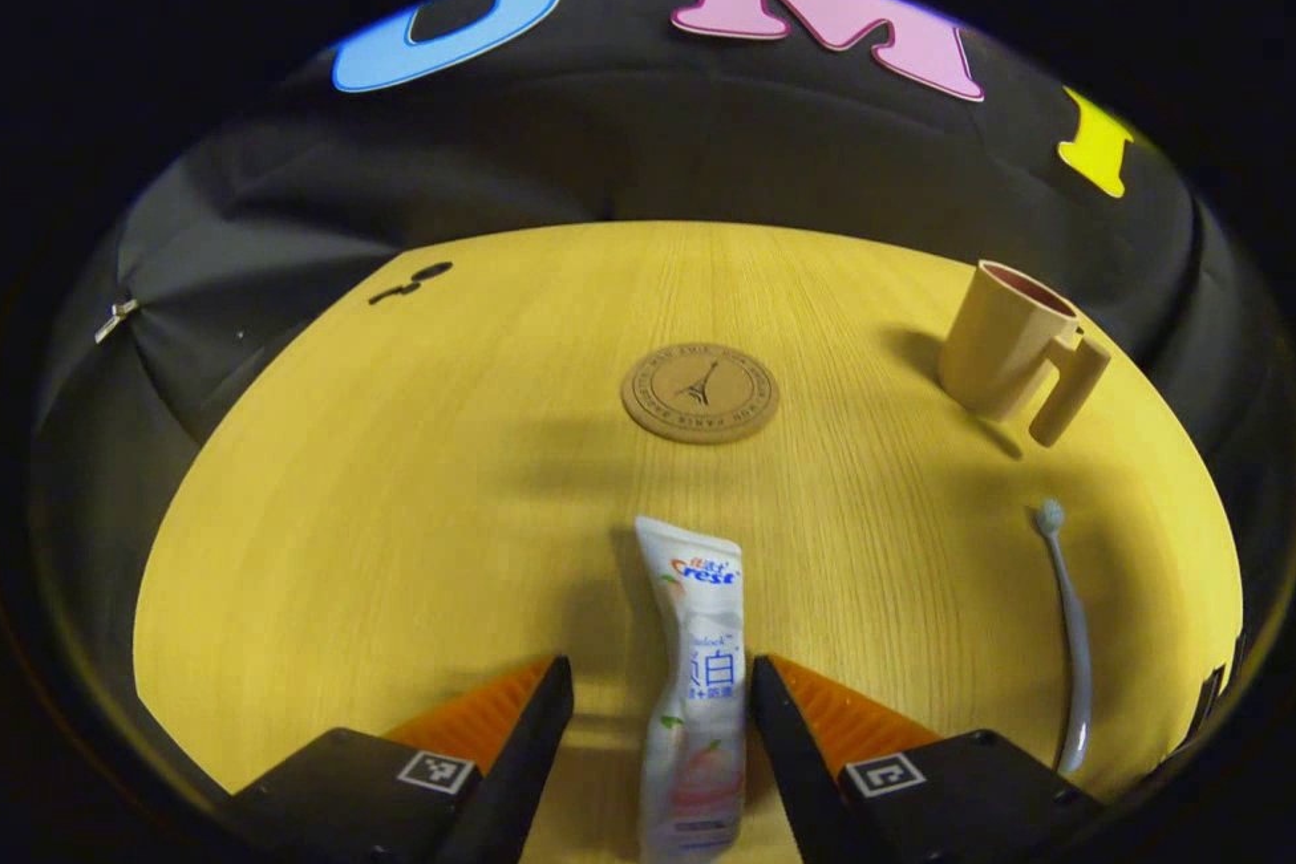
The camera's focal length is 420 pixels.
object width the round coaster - 92 mm
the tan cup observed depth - 179 mm
